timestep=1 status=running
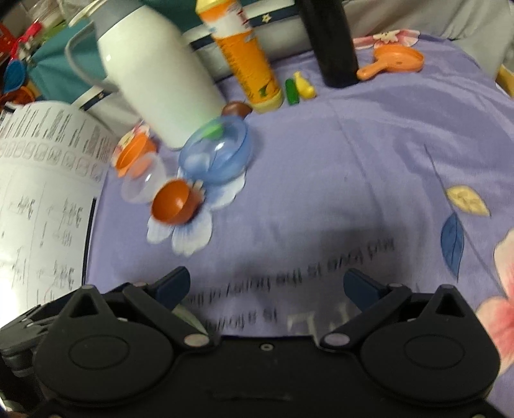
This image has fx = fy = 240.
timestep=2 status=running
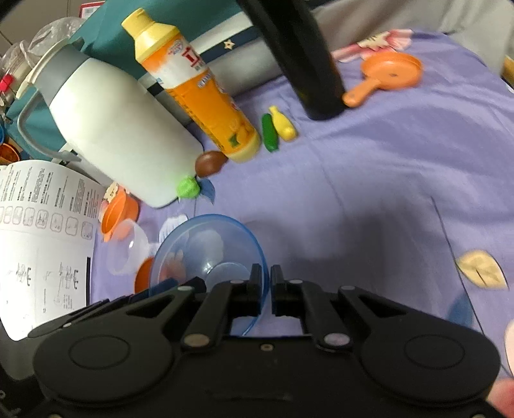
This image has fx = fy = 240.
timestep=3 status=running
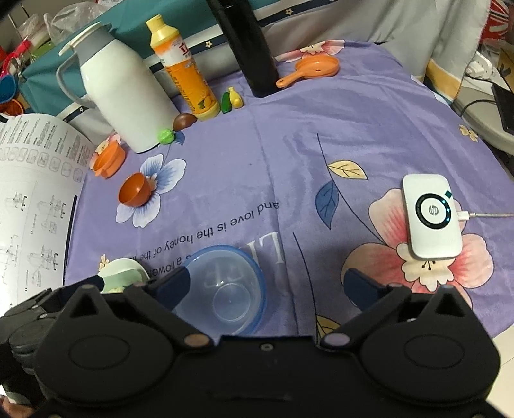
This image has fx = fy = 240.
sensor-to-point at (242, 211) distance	12.1 inches
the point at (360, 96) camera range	13.7 inches
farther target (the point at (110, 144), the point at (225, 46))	The point at (110, 144)
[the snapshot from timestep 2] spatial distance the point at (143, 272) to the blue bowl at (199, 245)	6.1 inches
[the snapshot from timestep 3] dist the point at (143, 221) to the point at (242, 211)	7.3 inches
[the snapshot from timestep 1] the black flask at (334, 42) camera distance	10.4 inches
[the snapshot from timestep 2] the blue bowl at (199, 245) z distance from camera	7.2 inches
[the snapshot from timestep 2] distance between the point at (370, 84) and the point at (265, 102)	6.8 inches
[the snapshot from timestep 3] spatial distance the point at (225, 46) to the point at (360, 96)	12.0 inches
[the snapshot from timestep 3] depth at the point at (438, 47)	13.6 inches
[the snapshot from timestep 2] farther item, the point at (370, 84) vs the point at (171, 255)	The point at (370, 84)
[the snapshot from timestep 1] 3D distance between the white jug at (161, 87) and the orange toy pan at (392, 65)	14.4 inches
